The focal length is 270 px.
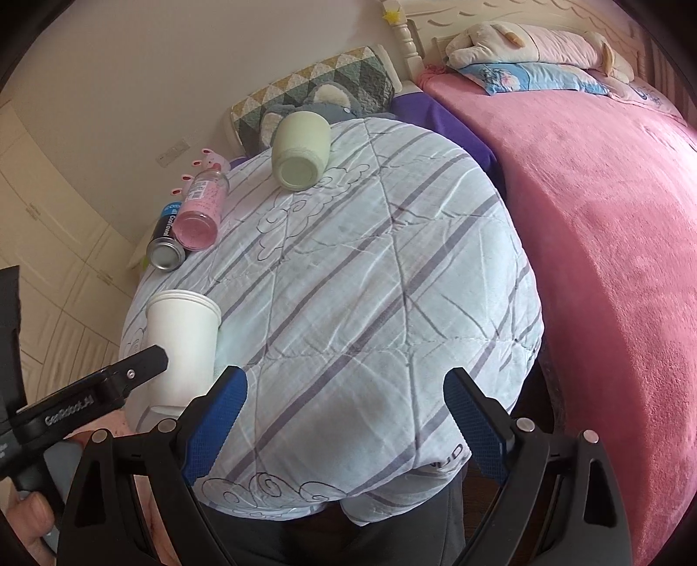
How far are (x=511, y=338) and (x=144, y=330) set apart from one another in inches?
16.87

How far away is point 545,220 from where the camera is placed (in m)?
0.370

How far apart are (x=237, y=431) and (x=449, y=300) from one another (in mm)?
173

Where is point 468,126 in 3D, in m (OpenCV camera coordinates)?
(0.333, -0.459, 0.553)

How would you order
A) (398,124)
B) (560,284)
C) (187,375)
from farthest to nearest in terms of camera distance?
(560,284) > (398,124) > (187,375)

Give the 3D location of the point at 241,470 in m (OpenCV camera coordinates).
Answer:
(-0.072, 0.122, 0.152)

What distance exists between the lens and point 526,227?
0.442m

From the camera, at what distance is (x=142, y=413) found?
220 millimetres

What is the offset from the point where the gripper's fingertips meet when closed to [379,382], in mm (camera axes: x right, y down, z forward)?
(20, 12, 21)

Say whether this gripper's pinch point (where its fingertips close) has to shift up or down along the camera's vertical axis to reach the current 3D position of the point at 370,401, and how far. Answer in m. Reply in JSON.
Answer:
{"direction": "down", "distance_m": 0.022}

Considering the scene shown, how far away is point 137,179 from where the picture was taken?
4.010 ft

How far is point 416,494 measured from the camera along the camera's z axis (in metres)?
0.176

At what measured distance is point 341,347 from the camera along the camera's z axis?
0.563 ft

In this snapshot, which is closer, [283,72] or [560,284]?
[560,284]

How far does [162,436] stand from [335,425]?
0.103 meters

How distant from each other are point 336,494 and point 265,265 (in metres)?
0.209

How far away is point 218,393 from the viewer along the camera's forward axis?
3.59 inches

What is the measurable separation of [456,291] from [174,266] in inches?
14.82

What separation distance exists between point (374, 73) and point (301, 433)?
1122mm

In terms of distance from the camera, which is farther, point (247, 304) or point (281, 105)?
point (281, 105)

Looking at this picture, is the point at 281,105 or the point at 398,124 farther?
the point at 281,105

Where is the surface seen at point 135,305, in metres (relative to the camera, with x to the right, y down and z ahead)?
(-0.356, 0.011, 0.359)

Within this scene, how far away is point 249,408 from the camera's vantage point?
0.174 meters

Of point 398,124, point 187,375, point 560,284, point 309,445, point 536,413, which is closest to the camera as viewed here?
point 309,445

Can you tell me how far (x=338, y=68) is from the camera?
2.488ft

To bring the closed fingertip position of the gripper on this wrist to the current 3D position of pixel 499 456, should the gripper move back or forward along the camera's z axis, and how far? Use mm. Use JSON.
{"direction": "back", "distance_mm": 68}

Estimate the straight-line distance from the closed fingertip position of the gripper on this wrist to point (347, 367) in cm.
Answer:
3.4
